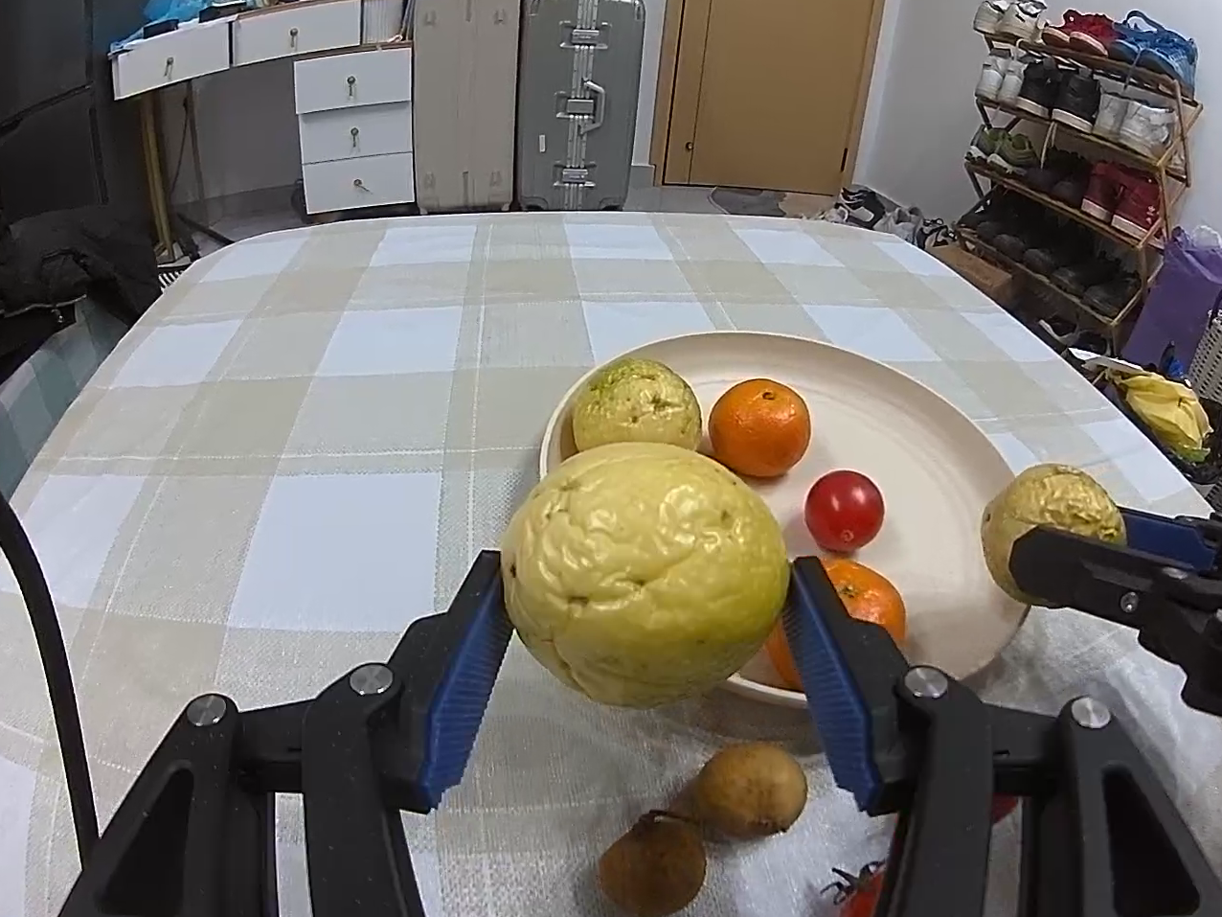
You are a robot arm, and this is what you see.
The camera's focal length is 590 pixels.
Q1. Toward which side of the frame must the shoe rack at (1076, 126) be moved to get to the large pale yellow guava? Say left or right.
A1. Left

Q2. In the wrist camera image, does the large pale yellow guava need to be moved right or left to be at the cream plate at (934, 424)?
A2. Right

Q3. Would the robot find the large pale yellow guava narrow enough for its fingers, which open to 0.12 m? Yes or no?
A3. Yes

Q4. To get to the large pale yellow guava, which way along the depth axis does the shoe rack at (1076, 126) move, closer to the camera or farther from it?
A4. Closer

